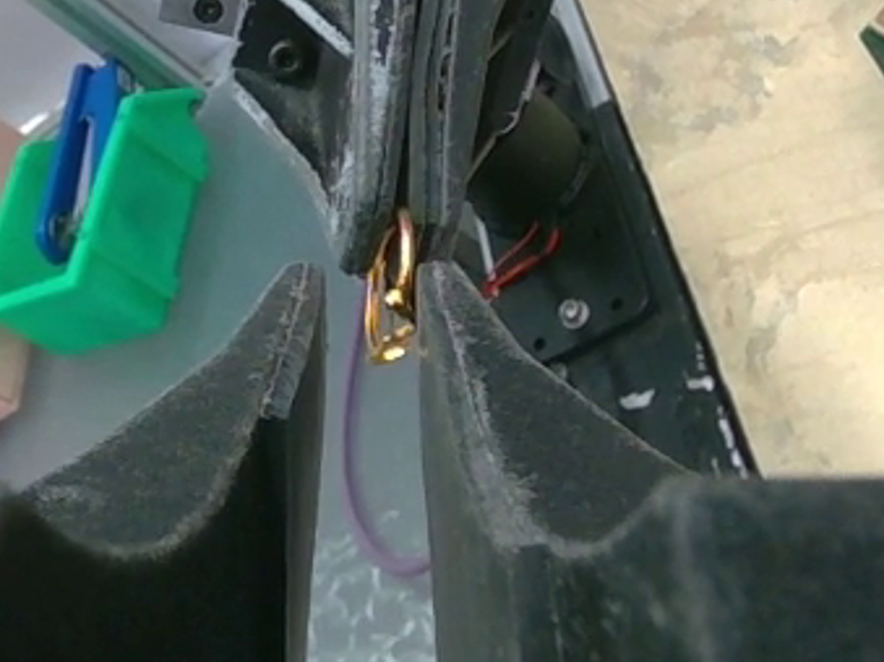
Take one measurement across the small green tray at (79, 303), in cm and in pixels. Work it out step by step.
Real size ≈ 17.6 cm
Edge pixels: (51, 349), (138, 95)
Size in pixels = sqrt((138 - 51)^2 + (349 - 95)^2) = 268 px
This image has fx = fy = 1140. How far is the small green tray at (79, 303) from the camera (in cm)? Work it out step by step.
Distance from the camera = focal length * real size / size in pixels = 1140 * 17.6 / 268 = 74.9 cm
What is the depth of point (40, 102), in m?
0.913
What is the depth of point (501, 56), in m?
0.225
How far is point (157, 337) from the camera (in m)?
0.715
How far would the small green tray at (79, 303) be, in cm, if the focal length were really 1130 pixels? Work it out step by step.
Distance from the camera = focal length * real size / size in pixels = 1130 * 17.6 / 268 = 74.2 cm
